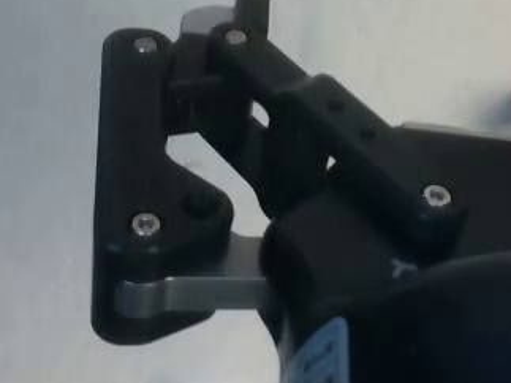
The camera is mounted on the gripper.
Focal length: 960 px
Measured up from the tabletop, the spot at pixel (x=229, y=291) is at 26.7 cm.
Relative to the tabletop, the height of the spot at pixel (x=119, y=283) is 26.8 cm.
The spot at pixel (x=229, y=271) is 26.5 cm above the tabletop.
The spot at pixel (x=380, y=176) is 26.0 cm above the tabletop.
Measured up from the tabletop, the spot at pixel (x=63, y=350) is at 0.0 cm.
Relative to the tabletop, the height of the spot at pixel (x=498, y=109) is 0.0 cm.
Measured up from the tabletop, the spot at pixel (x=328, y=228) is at 26.5 cm.
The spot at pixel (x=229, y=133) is 22.4 cm above the tabletop.
